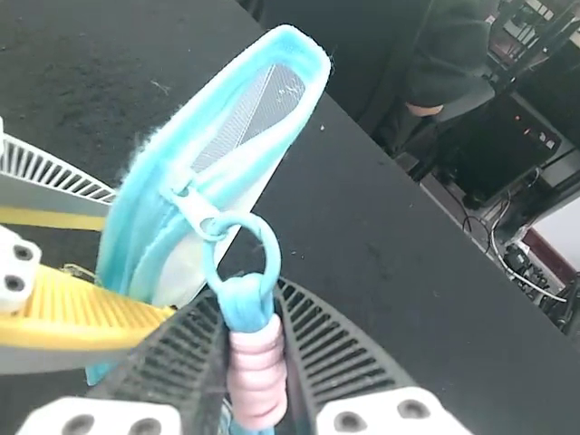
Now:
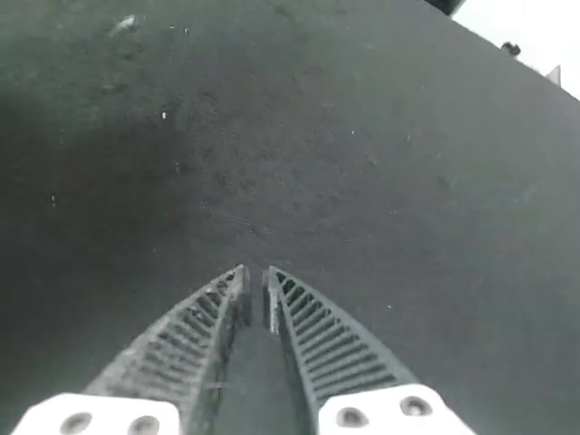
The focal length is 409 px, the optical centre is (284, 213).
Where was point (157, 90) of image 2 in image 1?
hidden
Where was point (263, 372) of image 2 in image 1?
out of view
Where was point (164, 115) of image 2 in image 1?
hidden
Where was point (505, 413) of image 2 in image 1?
out of view
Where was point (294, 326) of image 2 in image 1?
on the gripper
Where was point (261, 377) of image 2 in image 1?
out of view
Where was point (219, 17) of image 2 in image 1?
[320, 236]
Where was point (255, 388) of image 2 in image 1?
out of view
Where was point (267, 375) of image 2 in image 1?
out of view
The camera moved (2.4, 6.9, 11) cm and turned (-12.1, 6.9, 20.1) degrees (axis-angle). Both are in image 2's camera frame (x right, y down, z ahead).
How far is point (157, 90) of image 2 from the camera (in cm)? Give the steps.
Match in image 1: hidden, so can't triangulate
Depth by eye ≈ 23.8 cm
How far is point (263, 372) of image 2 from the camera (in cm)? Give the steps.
Match in image 1: out of view, so can't triangulate
Depth by eye ≈ 18.8 cm
